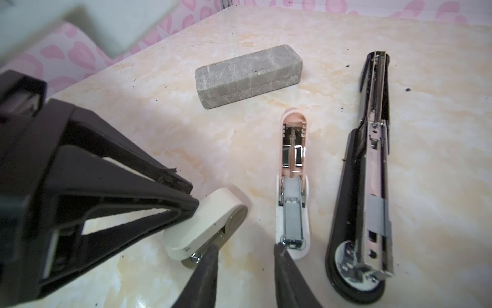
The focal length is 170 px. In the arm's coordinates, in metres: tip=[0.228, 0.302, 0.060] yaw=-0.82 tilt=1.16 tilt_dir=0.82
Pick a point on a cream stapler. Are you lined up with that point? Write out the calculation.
Cream stapler: at (210, 221)
Going straight down, the gripper lands at: (254, 269)
Error right in the picture ≈ -0.026 m
Error up in the picture ≈ 0.023 m
Picture right, in the arm's axes = (cos(yaw), sin(yaw)) = (cos(-0.82), sin(-0.82)) = (0.682, -0.731)
Picture up, in the arm's axes = (-sin(yaw), cos(yaw)) = (0.731, 0.682)
Move = error right · picture right + error up · picture up = -0.026 · (0.682, -0.731) + 0.023 · (0.731, 0.682) = (-0.001, 0.035) m
Goal = tip + move = (0.228, 0.302) + (-0.001, 0.035) = (0.227, 0.337) m
Distance to move = √((-0.001)² + 0.035²) = 0.035 m
Lined up (within 0.02 m)? 0.035 ≥ 0.02, so no
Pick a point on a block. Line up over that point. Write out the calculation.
Block: at (247, 76)
Going straight down, the gripper lands at: (254, 269)
Error right in the picture ≈ 0.004 m
Error up in the picture ≈ 0.215 m
Picture right, in the arm's axes = (cos(yaw), sin(yaw)) = (cos(-0.82), sin(-0.82)) = (0.682, -0.731)
Picture up, in the arm's axes = (-sin(yaw), cos(yaw)) = (0.731, 0.682)
Move = error right · picture right + error up · picture up = 0.004 · (0.682, -0.731) + 0.215 · (0.731, 0.682) = (0.160, 0.144) m
Goal = tip + move = (0.228, 0.302) + (0.160, 0.144) = (0.388, 0.446) m
Distance to move = √(0.160² + 0.144²) = 0.215 m
Already lined up (within 0.02 m)? 0.215 ≥ 0.02, so no
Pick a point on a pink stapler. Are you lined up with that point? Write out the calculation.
Pink stapler: at (292, 203)
Going straight down, the gripper lands at: (254, 269)
Error right in the picture ≈ 0.037 m
Error up in the picture ≈ 0.041 m
Picture right, in the arm's axes = (cos(yaw), sin(yaw)) = (cos(-0.82), sin(-0.82)) = (0.682, -0.731)
Picture up, in the arm's axes = (-sin(yaw), cos(yaw)) = (0.731, 0.682)
Move = error right · picture right + error up · picture up = 0.037 · (0.682, -0.731) + 0.041 · (0.731, 0.682) = (0.055, 0.001) m
Goal = tip + move = (0.228, 0.302) + (0.055, 0.001) = (0.283, 0.303) m
Distance to move = √(0.055² + 0.001²) = 0.055 m
Lined up (within 0.02 m)? 0.055 ≥ 0.02, so no
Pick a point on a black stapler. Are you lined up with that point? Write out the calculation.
Black stapler: at (373, 187)
Going straight down, the gripper lands at: (254, 269)
Error right in the picture ≈ 0.098 m
Error up in the picture ≈ 0.044 m
Picture right, in the arm's axes = (cos(yaw), sin(yaw)) = (cos(-0.82), sin(-0.82)) = (0.682, -0.731)
Picture up, in the arm's axes = (-sin(yaw), cos(yaw)) = (0.731, 0.682)
Move = error right · picture right + error up · picture up = 0.098 · (0.682, -0.731) + 0.044 · (0.731, 0.682) = (0.099, -0.042) m
Goal = tip + move = (0.228, 0.302) + (0.099, -0.042) = (0.327, 0.260) m
Distance to move = √(0.099² + (-0.042)²) = 0.108 m
Lined up (within 0.02 m)? 0.108 ≥ 0.02, so no
